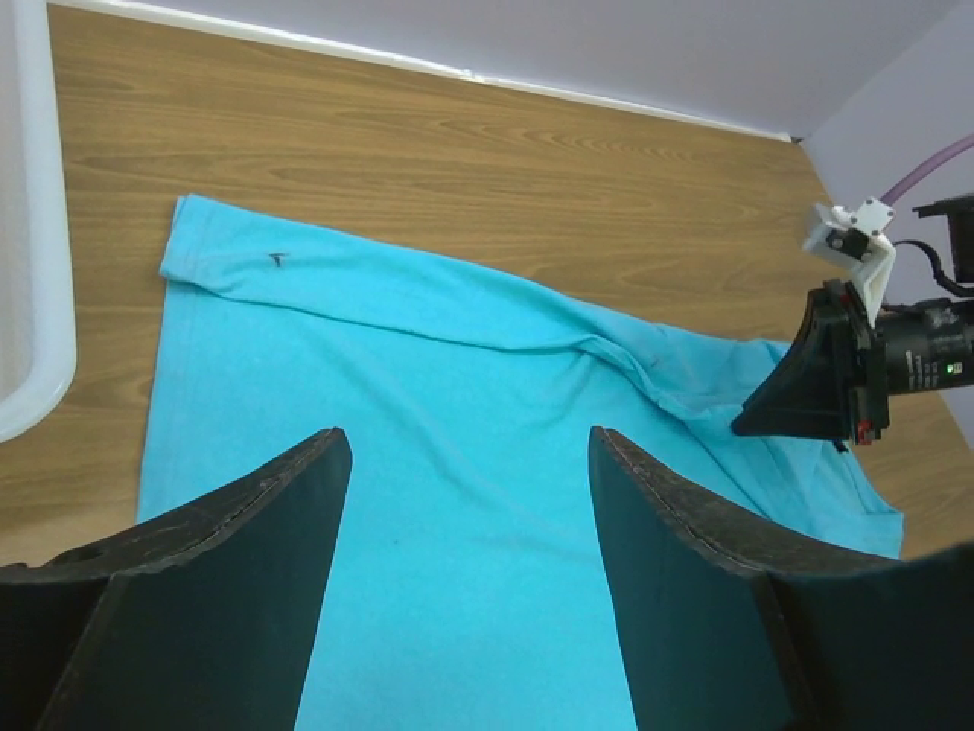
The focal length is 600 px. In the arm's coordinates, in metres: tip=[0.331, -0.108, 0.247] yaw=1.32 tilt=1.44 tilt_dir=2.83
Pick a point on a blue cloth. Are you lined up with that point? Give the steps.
Blue cloth: at (467, 379)
Going straight down, the gripper lands at: (313, 597)
Error right in the image ≈ 0.087 m
Error up in the image ≈ 0.157 m
Image right, in the arm's axes = (cos(yaw), sin(yaw)) = (cos(1.32), sin(1.32)) = (0.248, 0.969)
Image up, in the arm's axes = (-sin(yaw), cos(yaw)) = (-0.969, 0.248)
Move = error right × image right + error up × image up = 0.087 × (0.248, 0.969) + 0.157 × (-0.969, 0.248) = (-0.131, 0.123) m
New position = tip + move = (0.331, -0.108) + (-0.131, 0.123) = (0.200, 0.015) m
Distance to move = √((-0.131)² + 0.123²) = 0.180 m
Lined up (within 0.02 m)? 0.180 ≥ 0.02, so no
